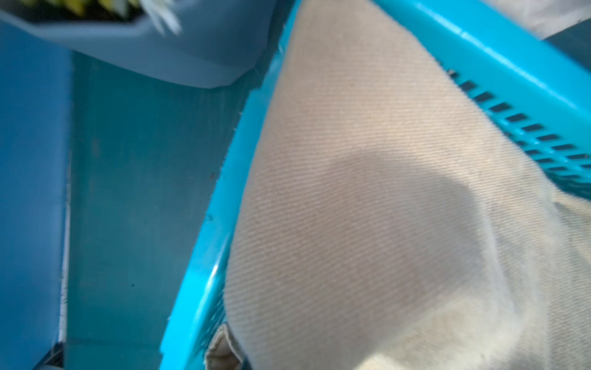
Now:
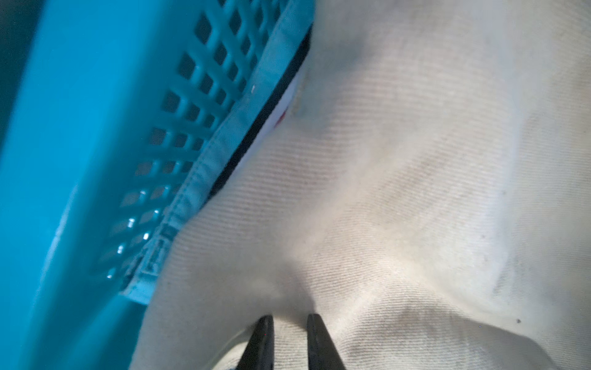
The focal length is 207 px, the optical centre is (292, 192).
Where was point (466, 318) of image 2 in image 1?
out of view
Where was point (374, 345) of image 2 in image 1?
out of view
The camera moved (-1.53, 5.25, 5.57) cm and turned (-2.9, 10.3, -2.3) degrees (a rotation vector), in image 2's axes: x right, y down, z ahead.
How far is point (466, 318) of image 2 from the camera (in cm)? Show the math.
Same point in image 1: out of view, so can't triangulate
Depth by eye ≈ 10.6 cm
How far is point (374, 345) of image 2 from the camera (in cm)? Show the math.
Same point in image 1: out of view, so can't triangulate
Depth by eye ≈ 10.3 cm
